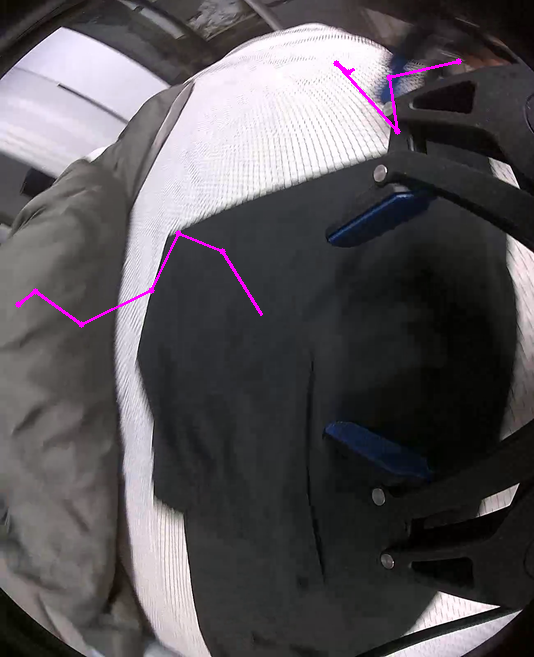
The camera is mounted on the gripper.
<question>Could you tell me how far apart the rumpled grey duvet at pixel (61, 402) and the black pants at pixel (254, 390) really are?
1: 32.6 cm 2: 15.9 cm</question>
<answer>1</answer>
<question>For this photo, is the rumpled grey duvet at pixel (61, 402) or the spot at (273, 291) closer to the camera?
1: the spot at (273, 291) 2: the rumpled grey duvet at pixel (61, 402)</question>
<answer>1</answer>
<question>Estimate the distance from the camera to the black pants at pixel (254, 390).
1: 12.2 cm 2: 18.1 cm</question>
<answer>2</answer>
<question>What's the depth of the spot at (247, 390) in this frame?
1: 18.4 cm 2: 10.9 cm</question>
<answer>1</answer>
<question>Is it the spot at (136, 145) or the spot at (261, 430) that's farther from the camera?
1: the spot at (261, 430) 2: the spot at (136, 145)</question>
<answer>2</answer>
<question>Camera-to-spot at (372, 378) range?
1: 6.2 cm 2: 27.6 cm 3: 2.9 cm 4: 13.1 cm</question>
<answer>4</answer>
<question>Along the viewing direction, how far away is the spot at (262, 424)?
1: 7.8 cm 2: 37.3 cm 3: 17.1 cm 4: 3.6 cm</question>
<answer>3</answer>
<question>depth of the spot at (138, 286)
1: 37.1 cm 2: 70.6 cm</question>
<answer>1</answer>
